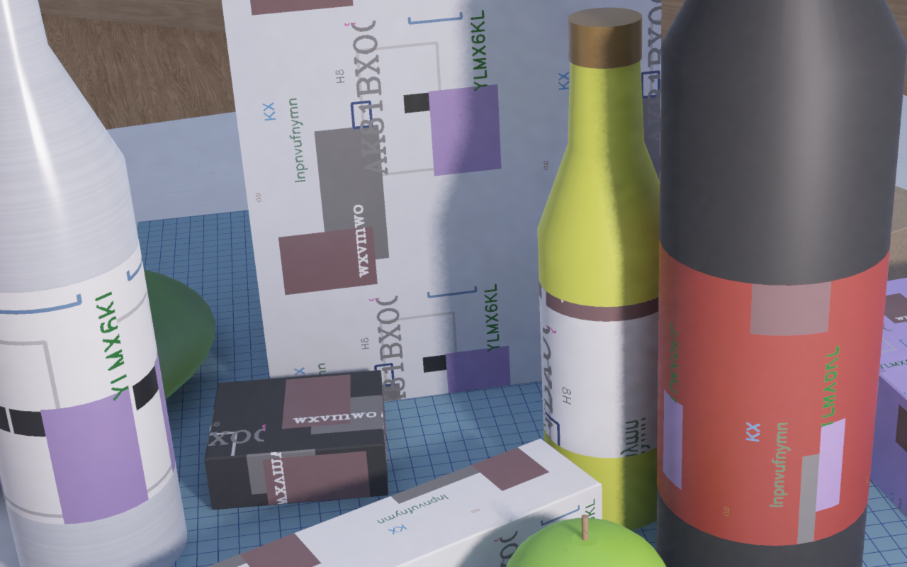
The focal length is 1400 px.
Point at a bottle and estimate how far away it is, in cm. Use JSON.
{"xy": [604, 273], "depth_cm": 58.1}
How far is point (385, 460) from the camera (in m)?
0.675
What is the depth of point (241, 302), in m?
0.876
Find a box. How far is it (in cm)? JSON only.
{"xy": [297, 440], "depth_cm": 66.8}
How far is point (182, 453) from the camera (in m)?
0.719
